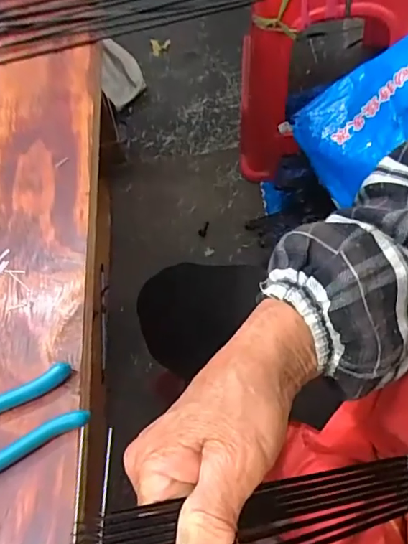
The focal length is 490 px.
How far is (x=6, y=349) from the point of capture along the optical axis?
0.313 metres

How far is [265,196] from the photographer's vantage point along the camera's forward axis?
1.230 metres

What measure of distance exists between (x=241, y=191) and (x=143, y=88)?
427 millimetres

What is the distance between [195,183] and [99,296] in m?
0.382

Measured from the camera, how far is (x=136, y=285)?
1.194 meters

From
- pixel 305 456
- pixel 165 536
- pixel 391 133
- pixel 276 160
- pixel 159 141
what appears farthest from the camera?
pixel 159 141

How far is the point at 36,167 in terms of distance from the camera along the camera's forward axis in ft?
1.205

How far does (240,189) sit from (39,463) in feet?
3.413

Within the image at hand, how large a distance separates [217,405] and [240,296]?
364 millimetres

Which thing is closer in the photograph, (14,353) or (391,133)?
(14,353)

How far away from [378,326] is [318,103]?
28.69 inches

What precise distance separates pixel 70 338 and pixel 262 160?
978 mm

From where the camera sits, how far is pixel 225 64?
4.694ft

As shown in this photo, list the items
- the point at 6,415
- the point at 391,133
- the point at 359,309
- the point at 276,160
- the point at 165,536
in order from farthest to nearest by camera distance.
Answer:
1. the point at 276,160
2. the point at 391,133
3. the point at 6,415
4. the point at 359,309
5. the point at 165,536

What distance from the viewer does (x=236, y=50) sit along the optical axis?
56.31 inches

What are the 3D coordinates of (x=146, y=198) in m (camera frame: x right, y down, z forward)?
(-0.140, -0.179, 1.249)

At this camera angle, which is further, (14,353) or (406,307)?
(14,353)

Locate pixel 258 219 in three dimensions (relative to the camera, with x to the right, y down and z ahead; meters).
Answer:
(0.138, -0.123, 1.199)

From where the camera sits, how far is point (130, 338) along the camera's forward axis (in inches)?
46.10

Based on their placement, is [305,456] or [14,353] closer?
[14,353]

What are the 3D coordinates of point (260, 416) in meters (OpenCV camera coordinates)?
(0.026, 0.066, 0.215)

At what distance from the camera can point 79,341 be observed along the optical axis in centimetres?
31.1

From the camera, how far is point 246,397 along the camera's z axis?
21.7 centimetres
